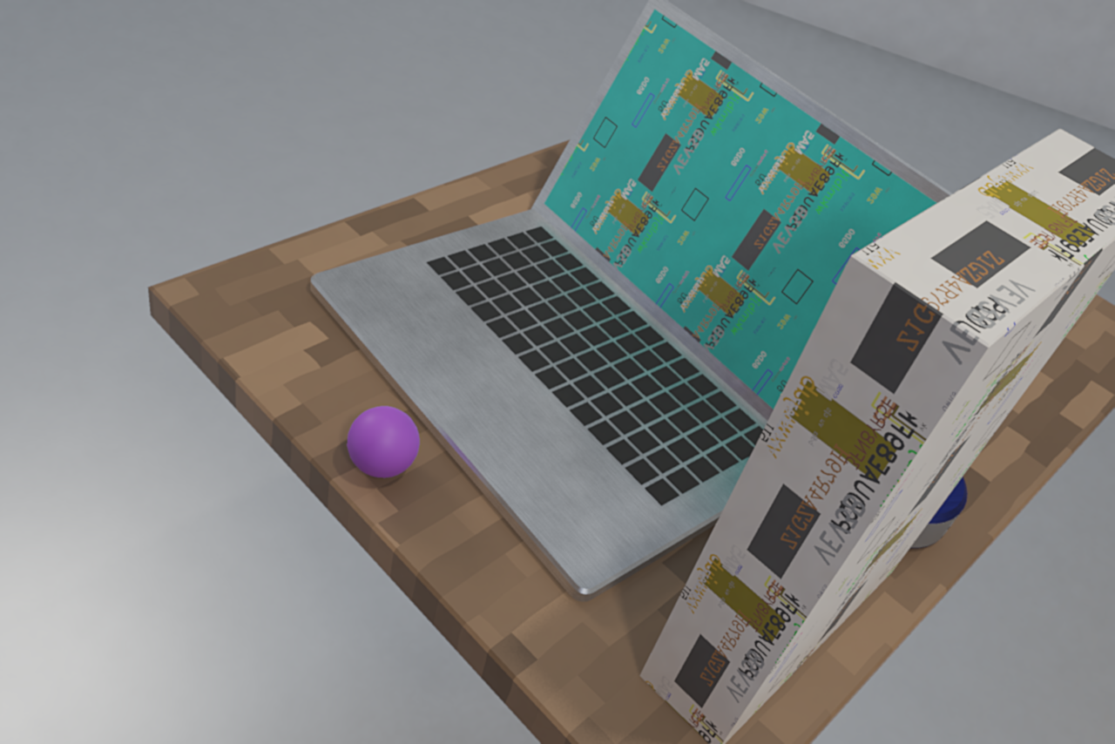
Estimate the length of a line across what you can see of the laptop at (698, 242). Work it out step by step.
Physical size: about 33.9 cm
Endpoints: (450, 453), (842, 120)
Apparent size = sqrt((842 - 450)^2 + (453 - 120)^2) = 514 px
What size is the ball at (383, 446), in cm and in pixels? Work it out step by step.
Physical size: about 4.1 cm
Endpoints: (383, 406), (383, 476)
Apparent size = 476 - 406 = 70 px
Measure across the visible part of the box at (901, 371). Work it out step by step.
Physical size: about 34.2 cm
Endpoints: (663, 697), (1074, 137)
Apparent size = sqrt((1074 - 663)^2 + (697 - 137)^2) = 695 px
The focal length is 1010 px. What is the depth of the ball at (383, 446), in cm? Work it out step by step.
Distance from the camera = focal length * physical size / apparent size = 1010 * 4.1 / 70 = 59.2 cm
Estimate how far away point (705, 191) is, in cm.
73.3
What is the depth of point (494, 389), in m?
0.673
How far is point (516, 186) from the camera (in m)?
0.875
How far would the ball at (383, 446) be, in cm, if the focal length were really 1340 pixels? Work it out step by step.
Distance from the camera = focal length * physical size / apparent size = 1340 * 4.1 / 70 = 78.5 cm
